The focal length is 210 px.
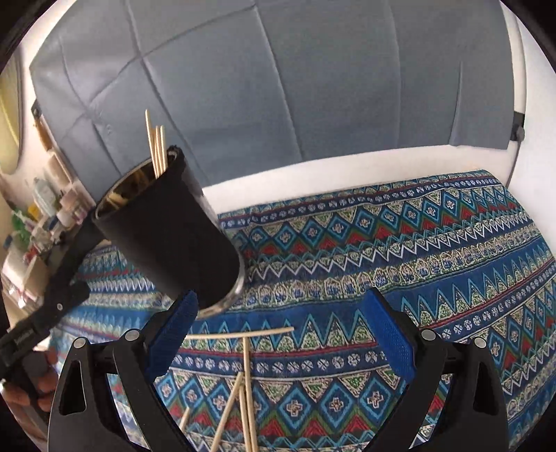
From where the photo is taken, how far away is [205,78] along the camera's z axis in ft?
0.884

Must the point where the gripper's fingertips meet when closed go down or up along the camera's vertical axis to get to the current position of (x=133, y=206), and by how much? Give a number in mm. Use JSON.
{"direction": "up", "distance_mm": 55}

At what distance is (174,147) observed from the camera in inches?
7.31

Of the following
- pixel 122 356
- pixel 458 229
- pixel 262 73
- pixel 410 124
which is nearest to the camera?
pixel 122 356

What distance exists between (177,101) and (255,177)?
0.713 ft

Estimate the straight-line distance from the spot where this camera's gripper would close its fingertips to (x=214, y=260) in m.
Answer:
0.104

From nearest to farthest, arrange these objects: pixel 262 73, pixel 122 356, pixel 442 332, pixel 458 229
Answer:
pixel 122 356
pixel 442 332
pixel 458 229
pixel 262 73

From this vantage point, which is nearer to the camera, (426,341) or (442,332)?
(426,341)

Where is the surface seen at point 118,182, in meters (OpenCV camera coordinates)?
(-0.178, -0.056, 0.186)

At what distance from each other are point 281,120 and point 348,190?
16.5cm

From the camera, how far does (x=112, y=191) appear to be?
17.8 cm

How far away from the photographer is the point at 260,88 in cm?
28.8

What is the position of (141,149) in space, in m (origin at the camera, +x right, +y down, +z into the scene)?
(-0.285, -0.173, 0.358)

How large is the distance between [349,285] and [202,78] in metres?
0.373

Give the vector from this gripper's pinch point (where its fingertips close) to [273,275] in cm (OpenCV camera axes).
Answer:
(-0.6, 1.4, 11.8)

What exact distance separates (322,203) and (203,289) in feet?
0.655

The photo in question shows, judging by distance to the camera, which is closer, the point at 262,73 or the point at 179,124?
the point at 262,73

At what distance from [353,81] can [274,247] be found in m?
0.295

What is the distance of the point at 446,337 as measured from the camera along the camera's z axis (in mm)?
142

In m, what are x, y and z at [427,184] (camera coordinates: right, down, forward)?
(0.241, -0.076, 0.275)

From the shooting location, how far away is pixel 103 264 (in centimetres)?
36.4

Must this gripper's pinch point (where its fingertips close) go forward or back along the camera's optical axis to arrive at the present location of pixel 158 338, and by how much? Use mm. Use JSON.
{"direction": "back", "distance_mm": 62}

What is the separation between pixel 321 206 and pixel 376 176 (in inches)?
5.43

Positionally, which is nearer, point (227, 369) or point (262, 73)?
point (227, 369)

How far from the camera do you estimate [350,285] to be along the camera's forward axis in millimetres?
218

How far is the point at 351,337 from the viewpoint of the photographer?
0.585 feet

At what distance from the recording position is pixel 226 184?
1.412ft
